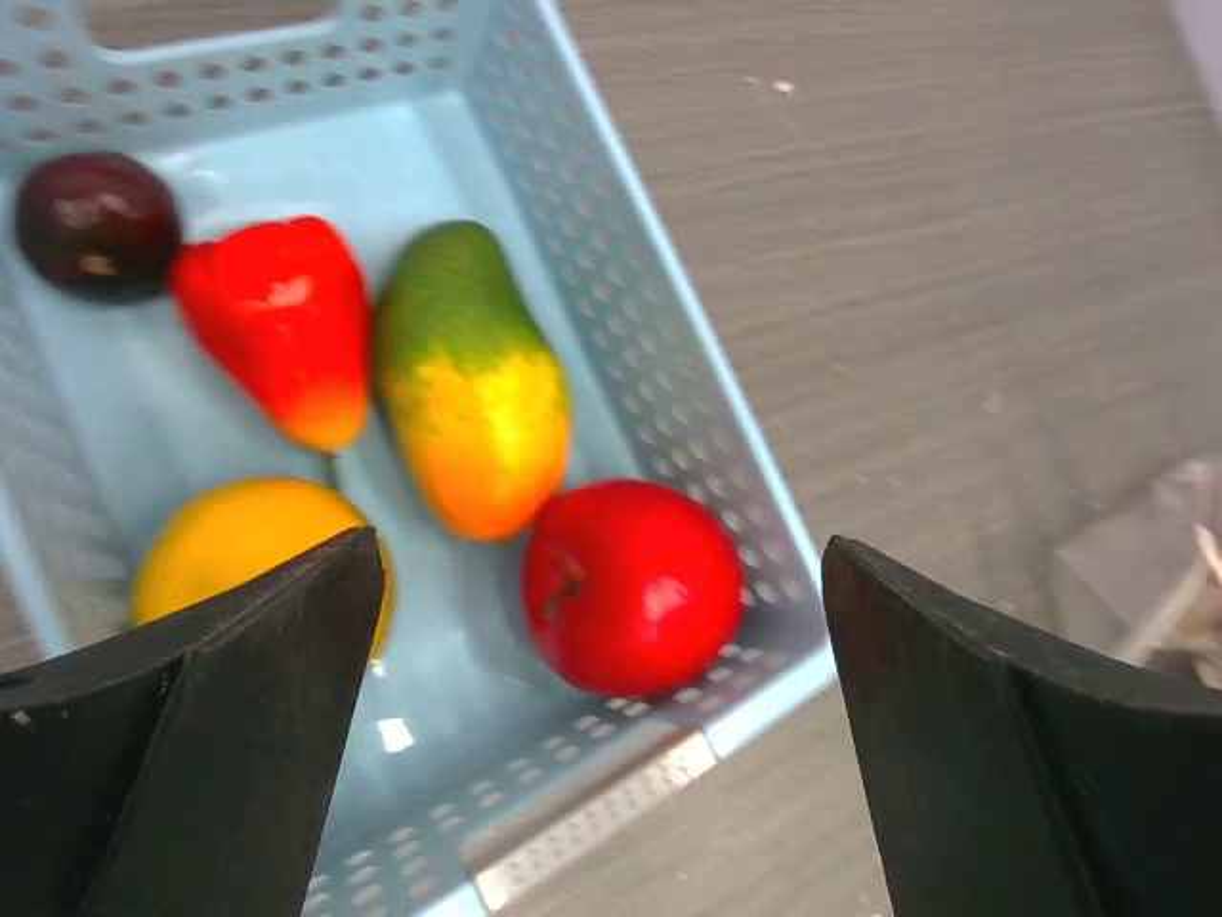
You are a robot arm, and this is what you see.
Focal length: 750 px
If someone accidentally deleted half the image and the part of the light blue basket located at [388, 119] vanished, which half went, left or right? Answer in JSON.
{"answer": "left"}
Ignoring the half of the frame that the part of the light blue basket located at [388, 119] is in, which half remains to look at, left or right? Answer in JSON.
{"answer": "right"}
